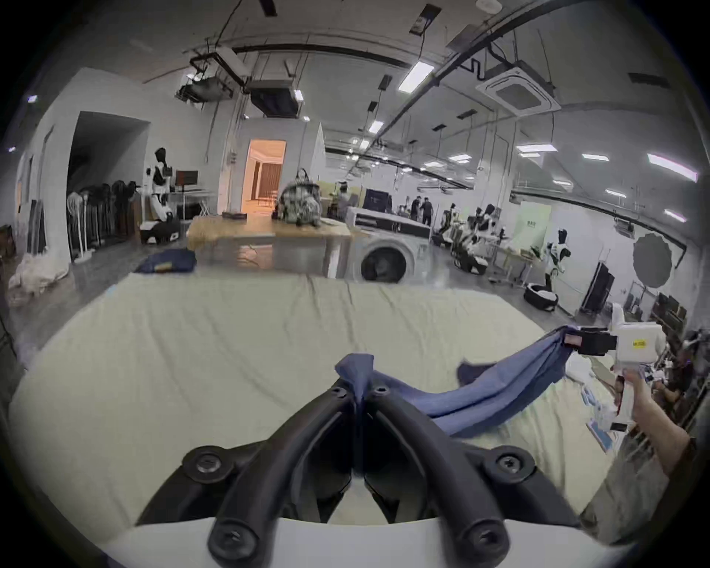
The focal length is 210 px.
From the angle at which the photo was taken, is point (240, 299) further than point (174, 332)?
Yes

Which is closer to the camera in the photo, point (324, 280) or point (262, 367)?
point (262, 367)

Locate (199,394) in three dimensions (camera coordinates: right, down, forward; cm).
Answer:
(-29.7, 21.0, 29.2)

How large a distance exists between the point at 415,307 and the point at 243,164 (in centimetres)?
650.5

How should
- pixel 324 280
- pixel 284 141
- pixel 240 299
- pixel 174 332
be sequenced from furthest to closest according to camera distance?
pixel 284 141
pixel 324 280
pixel 240 299
pixel 174 332

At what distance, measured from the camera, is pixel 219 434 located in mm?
242

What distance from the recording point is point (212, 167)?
4251mm

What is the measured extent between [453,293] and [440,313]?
312 millimetres

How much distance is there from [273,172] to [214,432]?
659.0 cm

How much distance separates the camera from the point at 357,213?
138.6cm

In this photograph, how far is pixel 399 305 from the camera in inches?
32.49

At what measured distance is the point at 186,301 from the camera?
52.3cm

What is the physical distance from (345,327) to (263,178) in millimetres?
6395

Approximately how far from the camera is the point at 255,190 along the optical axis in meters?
5.516

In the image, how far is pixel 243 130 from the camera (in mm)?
4529

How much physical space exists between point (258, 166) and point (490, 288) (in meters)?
6.756

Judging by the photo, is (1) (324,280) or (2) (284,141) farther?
(2) (284,141)

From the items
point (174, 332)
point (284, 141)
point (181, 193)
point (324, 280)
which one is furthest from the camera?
point (284, 141)

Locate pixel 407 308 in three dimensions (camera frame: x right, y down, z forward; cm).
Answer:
(20.6, 9.6, 81.1)

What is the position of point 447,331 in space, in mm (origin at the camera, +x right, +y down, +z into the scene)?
(330, 167, 699)

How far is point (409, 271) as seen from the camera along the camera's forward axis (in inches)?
63.45

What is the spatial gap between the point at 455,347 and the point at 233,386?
63.0cm

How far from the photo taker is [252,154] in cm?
501.1
